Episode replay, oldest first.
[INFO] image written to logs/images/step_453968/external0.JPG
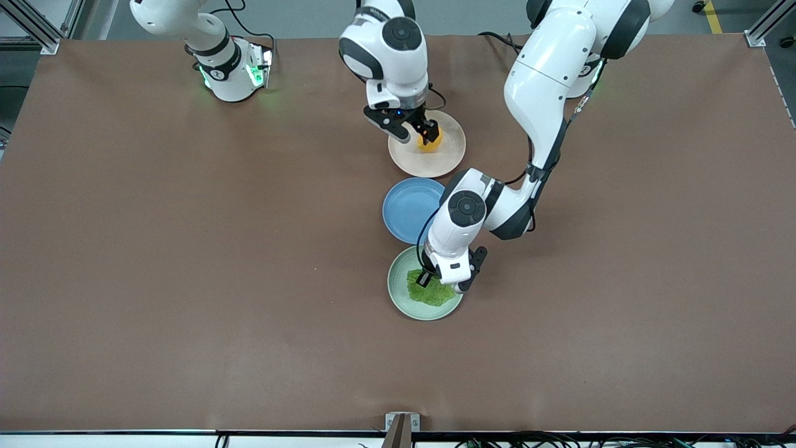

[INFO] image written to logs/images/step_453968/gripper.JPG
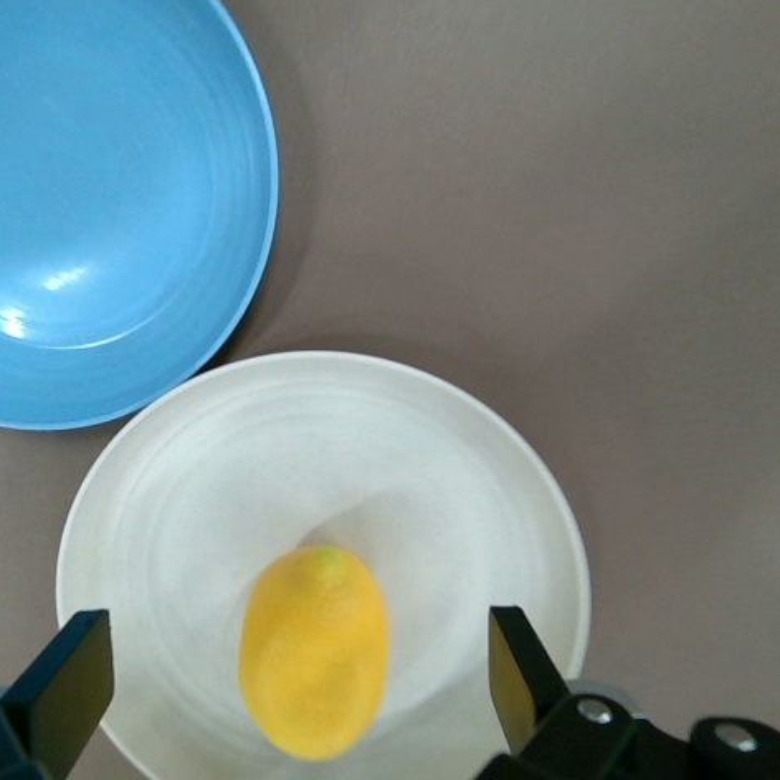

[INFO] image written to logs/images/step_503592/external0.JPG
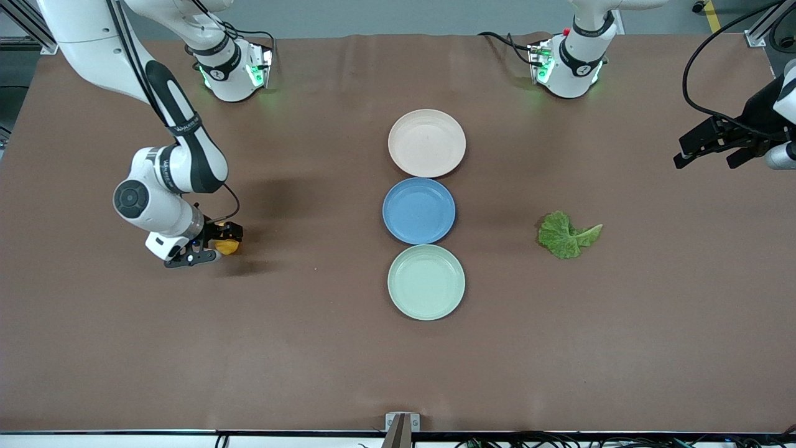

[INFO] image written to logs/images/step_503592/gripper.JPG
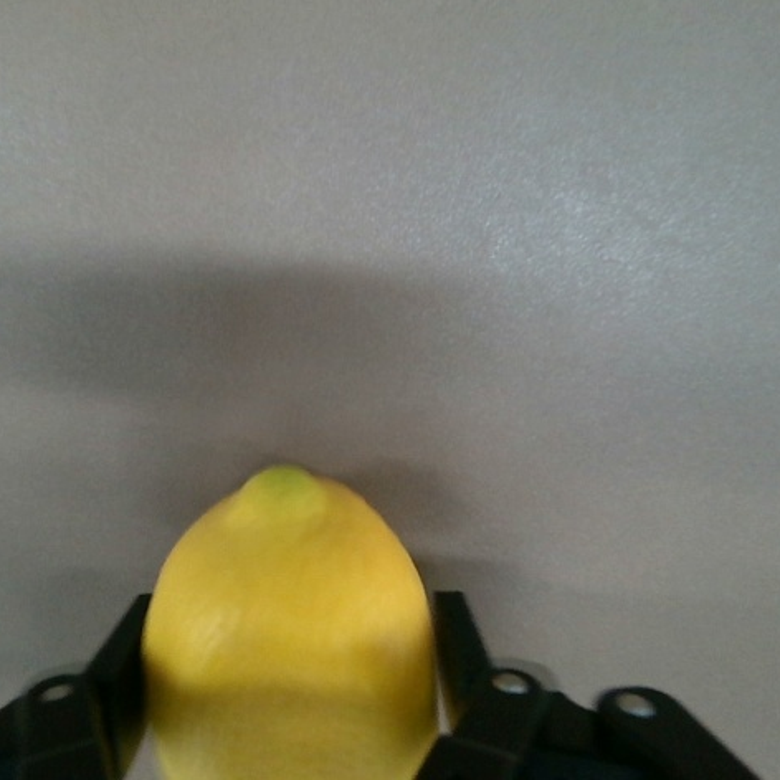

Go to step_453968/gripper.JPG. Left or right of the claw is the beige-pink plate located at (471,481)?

Right, no doubt.

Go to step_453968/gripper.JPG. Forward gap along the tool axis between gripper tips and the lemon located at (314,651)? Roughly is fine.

0.06 m ahead.

